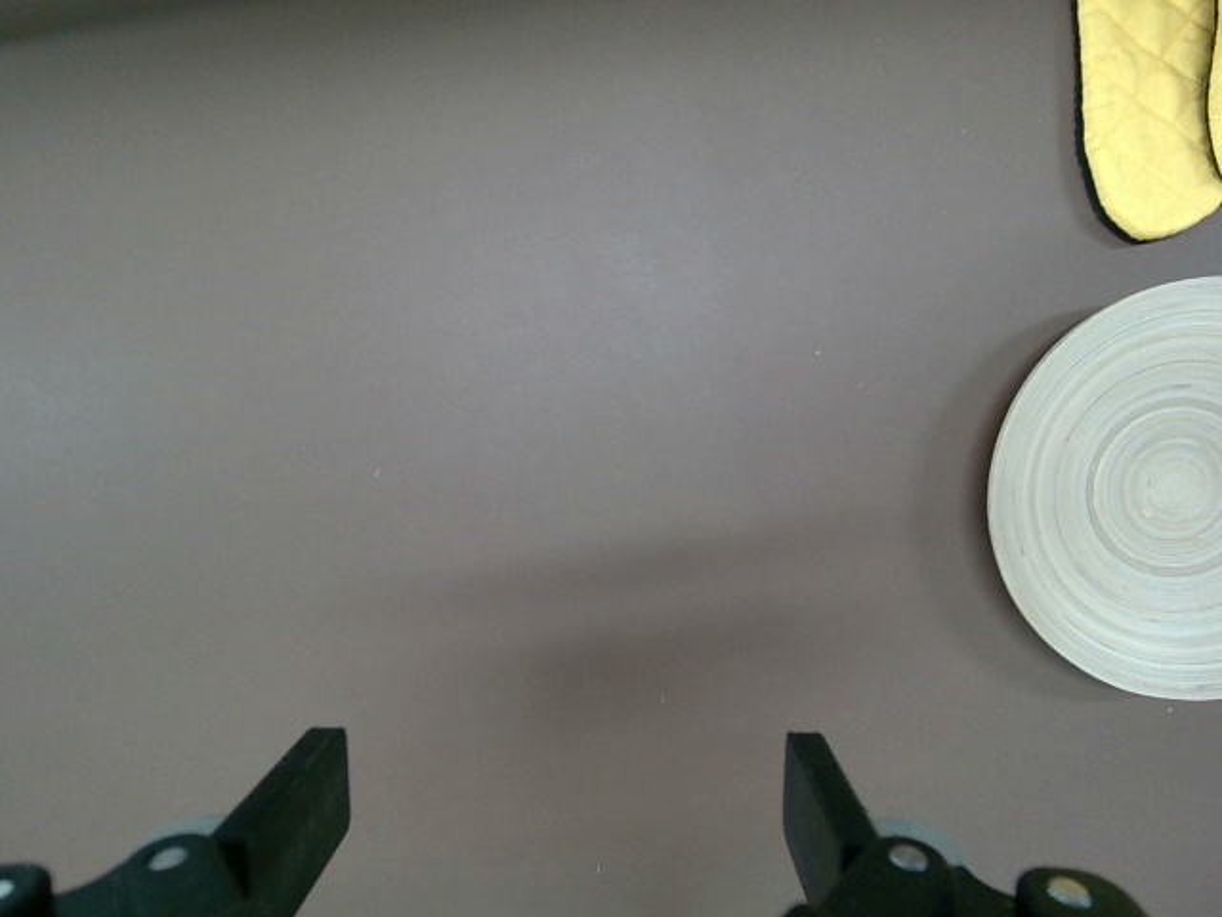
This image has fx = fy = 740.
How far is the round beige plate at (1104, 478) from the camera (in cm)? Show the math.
Physical size: about 26.6 cm
Opposite edges: (1105, 310), (1105, 681)
Apparent size = 681 - 310 = 371 px
Depth = focal length * physical size / apparent size = 740 * 26.6 / 371 = 53.1 cm
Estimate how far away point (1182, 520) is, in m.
0.534
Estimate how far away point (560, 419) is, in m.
0.555
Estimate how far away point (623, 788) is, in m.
0.580
